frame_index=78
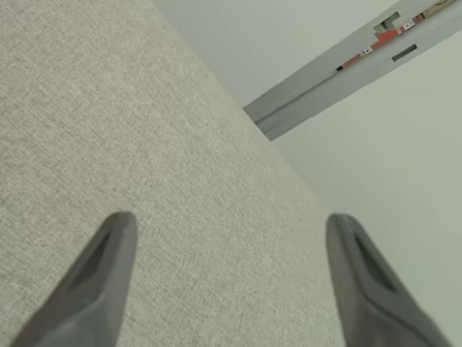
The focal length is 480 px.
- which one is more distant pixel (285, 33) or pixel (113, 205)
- Pixel (285, 33).
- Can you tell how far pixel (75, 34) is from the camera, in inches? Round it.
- 10 inches.
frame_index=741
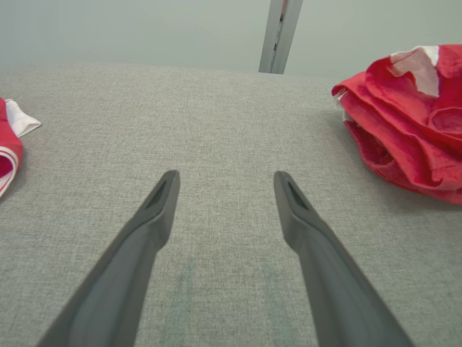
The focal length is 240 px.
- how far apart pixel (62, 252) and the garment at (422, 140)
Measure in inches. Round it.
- 10 inches.
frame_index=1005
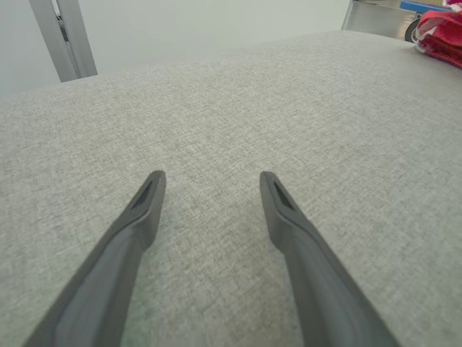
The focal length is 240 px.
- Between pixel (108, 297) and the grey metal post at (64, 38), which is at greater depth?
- The grey metal post at (64, 38).
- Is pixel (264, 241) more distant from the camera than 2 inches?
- Yes.
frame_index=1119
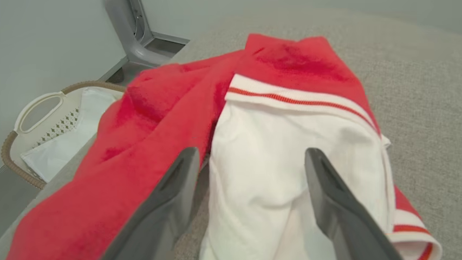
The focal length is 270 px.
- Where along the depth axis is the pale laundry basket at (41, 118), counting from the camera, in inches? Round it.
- 22 inches.
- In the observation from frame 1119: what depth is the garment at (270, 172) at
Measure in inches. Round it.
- 5 inches.
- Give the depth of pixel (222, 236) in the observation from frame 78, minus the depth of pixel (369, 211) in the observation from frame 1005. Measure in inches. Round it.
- 7 inches.
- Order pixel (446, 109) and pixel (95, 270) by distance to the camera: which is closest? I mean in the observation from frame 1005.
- Pixel (95, 270).
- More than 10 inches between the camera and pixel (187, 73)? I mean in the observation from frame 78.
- Yes.
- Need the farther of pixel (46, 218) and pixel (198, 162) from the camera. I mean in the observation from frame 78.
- Pixel (198, 162).
